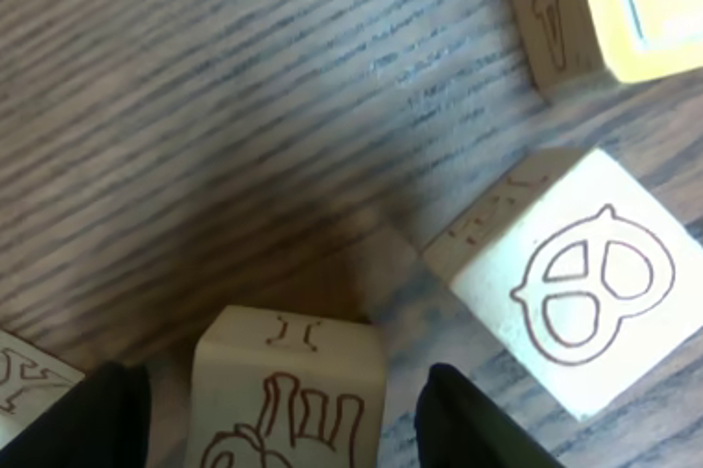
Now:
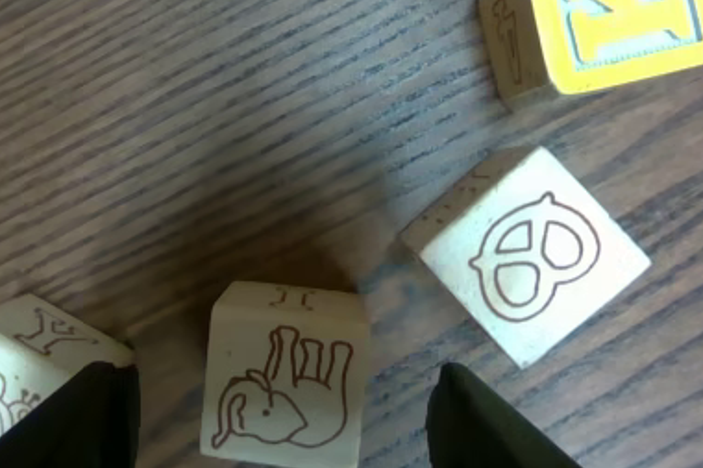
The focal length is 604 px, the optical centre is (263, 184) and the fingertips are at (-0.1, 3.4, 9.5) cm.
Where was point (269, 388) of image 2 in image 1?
[262, 447]
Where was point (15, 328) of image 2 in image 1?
out of view
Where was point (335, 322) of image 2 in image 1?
[344, 369]
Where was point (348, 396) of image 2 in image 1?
[357, 461]
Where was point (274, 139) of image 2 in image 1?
[272, 146]
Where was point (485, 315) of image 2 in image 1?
[532, 358]
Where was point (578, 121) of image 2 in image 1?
[632, 111]
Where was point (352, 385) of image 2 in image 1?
[362, 448]
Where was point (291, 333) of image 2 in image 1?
[289, 382]
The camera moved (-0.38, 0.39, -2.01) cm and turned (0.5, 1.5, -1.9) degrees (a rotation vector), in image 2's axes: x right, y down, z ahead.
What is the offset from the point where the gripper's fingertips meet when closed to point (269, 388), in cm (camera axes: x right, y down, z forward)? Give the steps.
Match in image 1: (262, 447)
Lens distortion: small
With the camera's turn undone = (262, 447) rotated by (-0.5, -1.5, 1.9) degrees = (237, 453)
Parallax in y = 453 - 388 = 65 px
Pixels from centre = 453 - 184 = 269 px
Depth = (focal length * move down - pixels from centre * move ahead) / parallax = (604 * 0.39 - 269 * (-2.01)) / 65 = (235.56 - (-540.69)) / 65 = 776.25 / 65 = 11.9 cm
Right of the camera = (x - centre x) * depth / focal length = (269 - 263) * 11.9 / 604 = 0.1 cm
Down from the camera = (y - centre y) * depth / focal length = (388 - 184) * 11.9 / 604 = 4.0 cm
From the fingertips = (right, down, depth) - fingertips = (0.1, 4.0, 11.9) - (-0.1, 3.4, 9.5) = (0.2, 0.6, 2.4) cm
If I closed now, would that point be between the fingertips? no
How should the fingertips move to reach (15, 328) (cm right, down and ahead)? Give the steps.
Match in image 1: out of view, so can't triangulate
Depth by eye ~ 12.6 cm
Right of the camera = (x - centre x) * depth / focal length = (15 - 263) * 12.6 / 604 = -5.2 cm
Down from the camera = (y - centre y) * depth / focal length = (328 - 184) * 12.6 / 604 = 3.0 cm
From the fingertips = (right, down, depth) - fingertips = (-5.2, 3.0, 12.6) - (-0.1, 3.4, 9.5) = (-5.1, -0.4, 3.1) cm
If I closed now, would that point be between the fingertips? no
